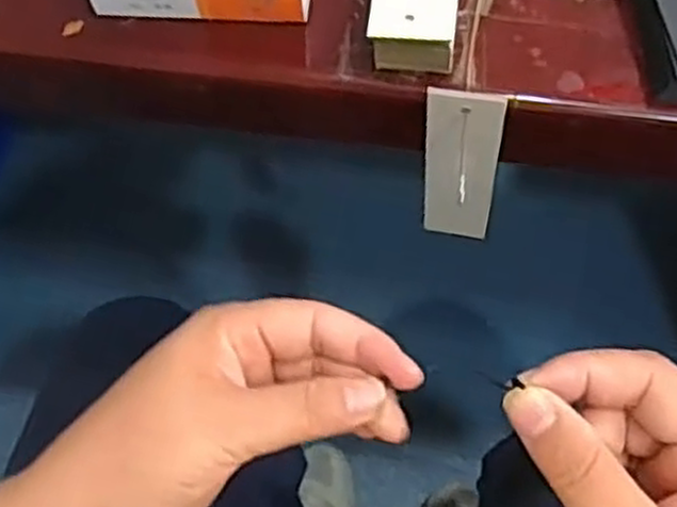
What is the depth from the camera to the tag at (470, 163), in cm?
38.3
